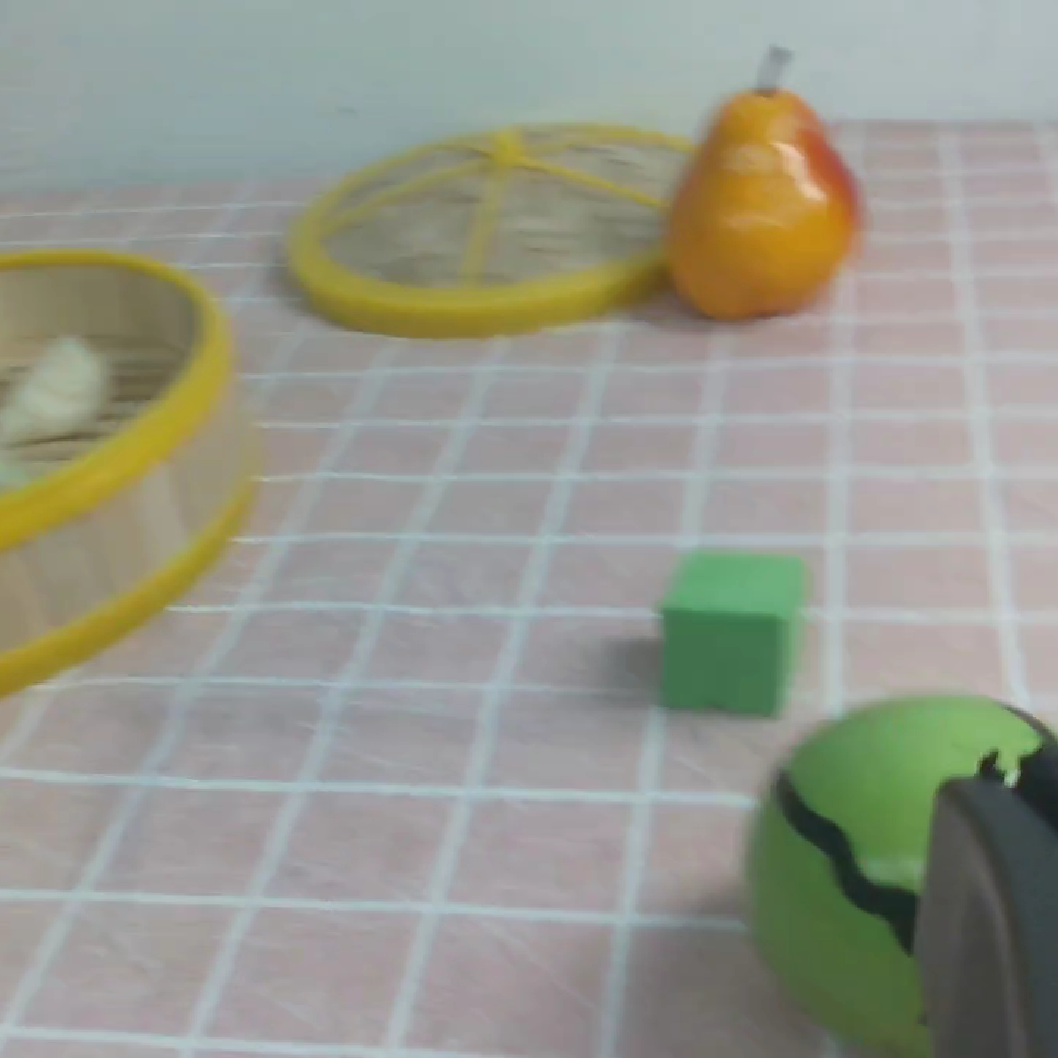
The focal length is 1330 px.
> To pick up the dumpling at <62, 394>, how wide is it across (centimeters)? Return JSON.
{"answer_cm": 3.0}
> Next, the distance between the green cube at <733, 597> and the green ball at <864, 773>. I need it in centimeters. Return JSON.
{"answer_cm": 10.7}
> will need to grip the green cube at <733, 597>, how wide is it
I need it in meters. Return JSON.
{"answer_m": 0.037}
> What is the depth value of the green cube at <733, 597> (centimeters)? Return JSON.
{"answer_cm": 36.0}
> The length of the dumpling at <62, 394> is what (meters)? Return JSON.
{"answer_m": 0.047}
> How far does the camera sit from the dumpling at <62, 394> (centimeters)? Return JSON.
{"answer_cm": 50.6}
